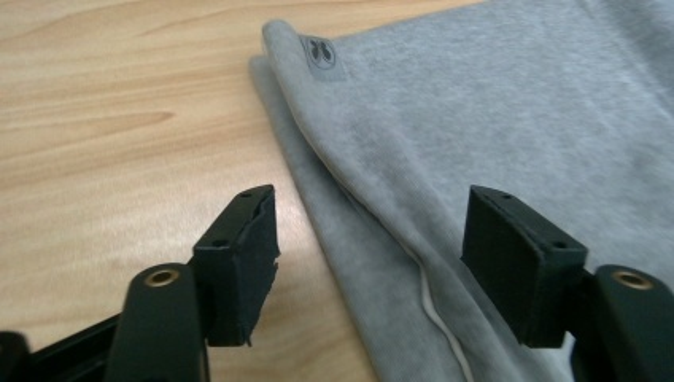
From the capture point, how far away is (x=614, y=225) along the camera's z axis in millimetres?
138

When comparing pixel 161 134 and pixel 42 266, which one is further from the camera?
pixel 161 134

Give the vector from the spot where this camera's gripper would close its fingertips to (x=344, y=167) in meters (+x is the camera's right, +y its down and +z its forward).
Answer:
(-0.007, -0.016, 0.005)

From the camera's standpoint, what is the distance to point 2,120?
0.439ft

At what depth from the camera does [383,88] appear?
0.155 metres

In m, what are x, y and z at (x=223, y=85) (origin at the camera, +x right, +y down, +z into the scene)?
(-0.049, -0.046, 0.149)

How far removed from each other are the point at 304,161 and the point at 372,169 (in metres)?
0.030

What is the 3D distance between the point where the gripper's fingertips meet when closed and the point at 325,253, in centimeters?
2.3

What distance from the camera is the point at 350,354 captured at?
11.2 cm

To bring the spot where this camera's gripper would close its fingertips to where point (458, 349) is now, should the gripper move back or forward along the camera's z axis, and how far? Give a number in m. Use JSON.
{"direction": "back", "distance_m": 0.020}

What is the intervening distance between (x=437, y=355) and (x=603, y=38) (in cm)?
18.9

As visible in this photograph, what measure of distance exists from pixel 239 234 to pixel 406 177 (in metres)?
0.066

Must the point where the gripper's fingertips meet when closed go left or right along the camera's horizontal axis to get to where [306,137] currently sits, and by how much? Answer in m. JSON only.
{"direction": "left", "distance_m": 0.022}

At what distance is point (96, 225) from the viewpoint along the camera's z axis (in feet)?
0.398

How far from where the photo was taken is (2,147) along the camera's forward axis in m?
0.129

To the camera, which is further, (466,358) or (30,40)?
(30,40)

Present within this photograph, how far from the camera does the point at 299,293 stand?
0.118 meters

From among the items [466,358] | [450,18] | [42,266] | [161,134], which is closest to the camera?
[466,358]

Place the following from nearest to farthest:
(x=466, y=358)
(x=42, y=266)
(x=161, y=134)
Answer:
(x=466, y=358) → (x=42, y=266) → (x=161, y=134)

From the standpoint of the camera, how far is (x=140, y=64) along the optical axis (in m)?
0.150

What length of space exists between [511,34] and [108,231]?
0.662 ft

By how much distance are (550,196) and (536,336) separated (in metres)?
0.088

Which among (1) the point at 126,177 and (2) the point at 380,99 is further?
(2) the point at 380,99

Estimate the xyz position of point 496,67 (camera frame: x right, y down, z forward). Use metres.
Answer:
(0.077, -0.060, 0.166)

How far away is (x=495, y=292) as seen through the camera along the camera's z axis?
3.27 inches

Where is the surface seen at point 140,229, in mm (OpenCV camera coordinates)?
(-70, 14, 122)
